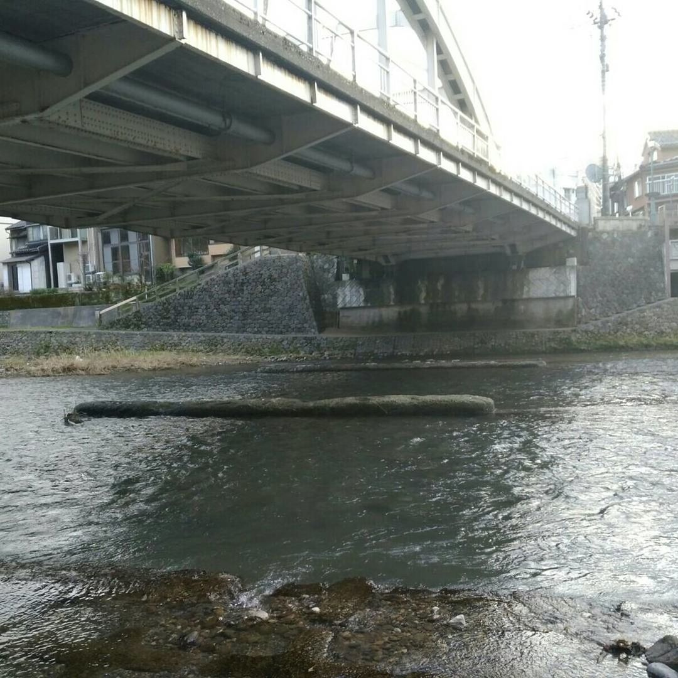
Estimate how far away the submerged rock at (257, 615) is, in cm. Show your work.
Endpoints: (247, 613), (269, 617)
Actual span ≈ 15.6 cm
Span in pixels = sqrt((269 - 247)^2 + (617 - 613)^2) = 22 px
Focal length ≈ 720 px
Depth = focal length * actual span / span in pixels = 720 * 15.6 / 22 = 510.5 cm
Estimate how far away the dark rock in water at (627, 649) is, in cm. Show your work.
Endpoints: (603, 646), (645, 653)
Actual span ≈ 25.8 cm
Span in pixels = sqrt((645 - 603)^2 + (653 - 646)^2) = 43 px
Depth = focal length * actual span / span in pixels = 720 * 25.8 / 43 = 432.0 cm
